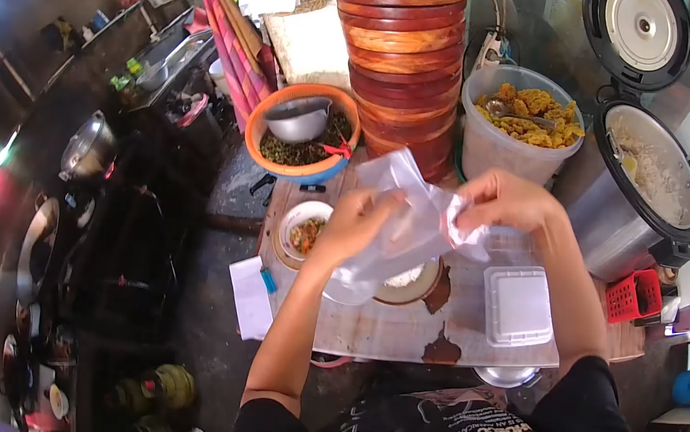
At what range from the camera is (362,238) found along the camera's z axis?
0.327 m

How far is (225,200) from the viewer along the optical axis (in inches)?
71.73

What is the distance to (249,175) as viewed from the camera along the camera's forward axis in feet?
6.280

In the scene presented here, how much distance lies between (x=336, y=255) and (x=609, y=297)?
2.474ft

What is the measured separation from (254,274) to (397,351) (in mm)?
420

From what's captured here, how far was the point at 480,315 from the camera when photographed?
61.9 cm

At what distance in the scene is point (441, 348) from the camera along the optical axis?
59.0cm

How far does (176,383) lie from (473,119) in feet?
5.480

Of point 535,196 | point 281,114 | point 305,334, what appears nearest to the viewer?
point 535,196

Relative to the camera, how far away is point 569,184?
1.880 ft

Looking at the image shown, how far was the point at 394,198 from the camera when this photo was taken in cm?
34.3

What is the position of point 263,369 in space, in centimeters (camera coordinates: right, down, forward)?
(-10.4, 18.9, 31.9)

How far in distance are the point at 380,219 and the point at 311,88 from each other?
646 mm

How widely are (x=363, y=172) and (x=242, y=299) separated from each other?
1.766 feet

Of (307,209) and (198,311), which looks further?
(198,311)

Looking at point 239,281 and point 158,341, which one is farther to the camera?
point 158,341

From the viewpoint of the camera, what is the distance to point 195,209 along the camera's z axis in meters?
1.783

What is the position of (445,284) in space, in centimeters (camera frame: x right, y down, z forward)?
(24.1, 16.2, 66.1)

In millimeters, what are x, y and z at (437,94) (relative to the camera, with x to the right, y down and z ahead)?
(180, -243, 525)

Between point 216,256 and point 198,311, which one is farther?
point 216,256

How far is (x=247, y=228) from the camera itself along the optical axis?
1798mm

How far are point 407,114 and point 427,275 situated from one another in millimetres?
369

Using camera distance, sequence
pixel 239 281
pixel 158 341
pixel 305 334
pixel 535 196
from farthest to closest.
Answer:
pixel 158 341, pixel 239 281, pixel 305 334, pixel 535 196
